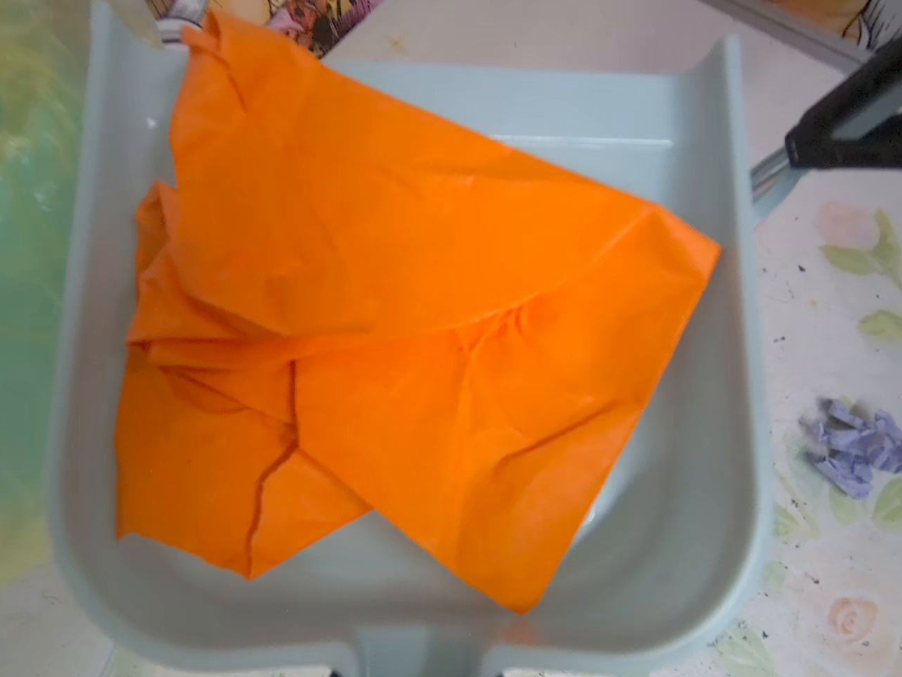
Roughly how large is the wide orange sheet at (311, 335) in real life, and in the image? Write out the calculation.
True span ≈ 10.1 cm
Opposite edges: (137, 257), (608, 469)
Span in the image = √((608 − 137)² + (469 − 257)²) = 517 px
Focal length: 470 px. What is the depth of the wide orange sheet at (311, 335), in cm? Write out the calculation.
Depth = focal length × true span ÷ span in the image = 470 × 10.1 ÷ 517 = 9.2 cm
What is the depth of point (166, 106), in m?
0.099
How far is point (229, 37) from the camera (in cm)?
9.6
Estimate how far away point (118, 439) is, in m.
0.088
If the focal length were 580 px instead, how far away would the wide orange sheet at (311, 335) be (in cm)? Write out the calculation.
Depth = focal length × true span ÷ span in the image = 580 × 10.1 ÷ 517 = 11.3 cm
